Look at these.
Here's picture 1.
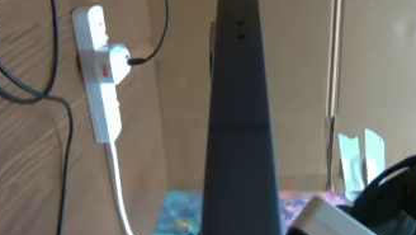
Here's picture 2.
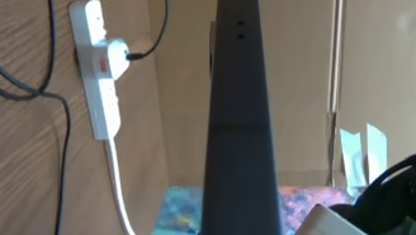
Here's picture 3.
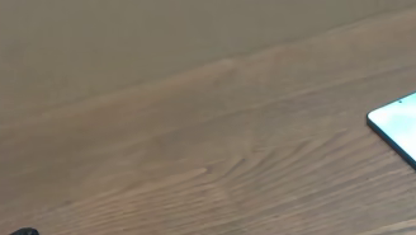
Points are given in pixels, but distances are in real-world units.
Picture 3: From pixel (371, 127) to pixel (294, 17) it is 26.6 cm.
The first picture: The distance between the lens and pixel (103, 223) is 67.8 cm.
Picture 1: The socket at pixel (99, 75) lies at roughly 59.2 cm from the camera.
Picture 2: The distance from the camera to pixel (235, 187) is 7.8 cm.
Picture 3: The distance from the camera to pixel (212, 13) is 59.6 cm.
